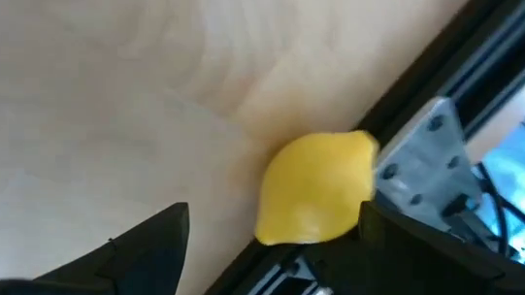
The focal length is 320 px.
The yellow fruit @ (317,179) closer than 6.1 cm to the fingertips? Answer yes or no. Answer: yes
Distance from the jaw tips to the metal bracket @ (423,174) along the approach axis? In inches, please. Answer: roughly 2.5 in
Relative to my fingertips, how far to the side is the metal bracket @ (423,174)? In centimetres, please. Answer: right: 8.9 cm
